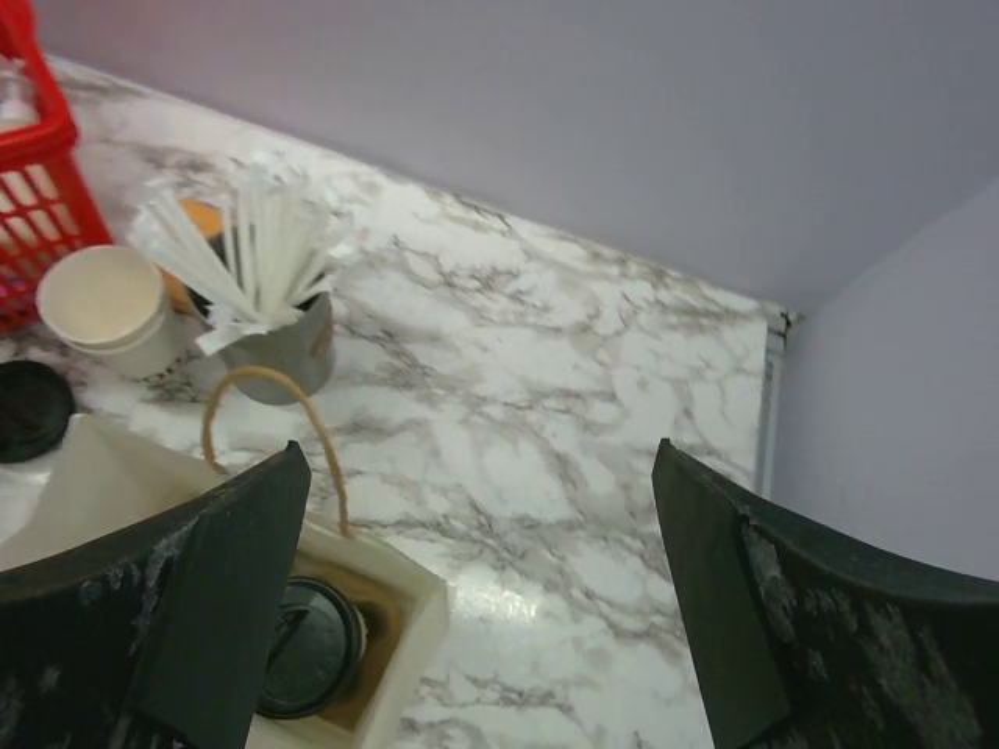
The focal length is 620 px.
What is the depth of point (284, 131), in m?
0.728
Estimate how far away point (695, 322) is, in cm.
73.9
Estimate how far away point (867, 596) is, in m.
0.061
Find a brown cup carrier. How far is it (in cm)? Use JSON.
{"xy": [380, 604], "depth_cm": 52.2}
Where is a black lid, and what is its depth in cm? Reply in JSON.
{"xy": [36, 397], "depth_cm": 55.0}
